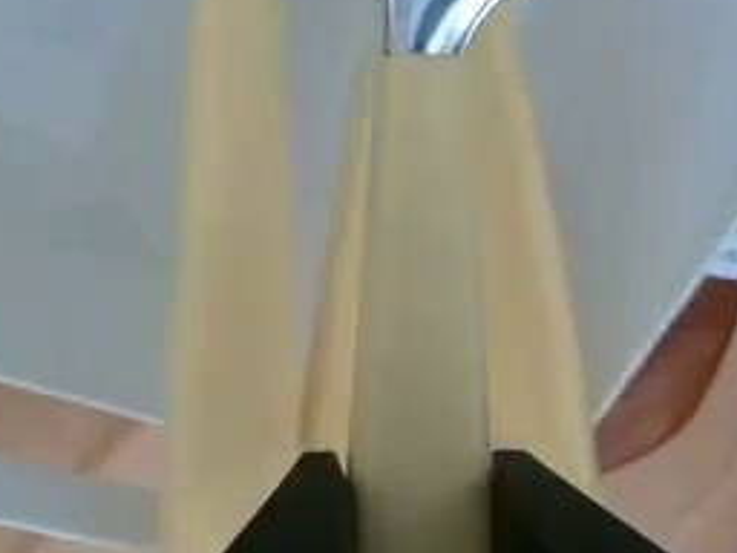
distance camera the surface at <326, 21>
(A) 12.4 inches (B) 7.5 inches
B
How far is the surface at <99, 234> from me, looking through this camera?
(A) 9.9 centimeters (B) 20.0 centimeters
B
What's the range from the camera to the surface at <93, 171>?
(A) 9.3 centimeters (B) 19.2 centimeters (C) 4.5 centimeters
B
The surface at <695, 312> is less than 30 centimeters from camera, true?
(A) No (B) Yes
B
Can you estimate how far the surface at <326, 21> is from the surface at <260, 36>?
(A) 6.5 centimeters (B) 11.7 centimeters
A
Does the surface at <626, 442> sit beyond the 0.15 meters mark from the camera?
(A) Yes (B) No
A
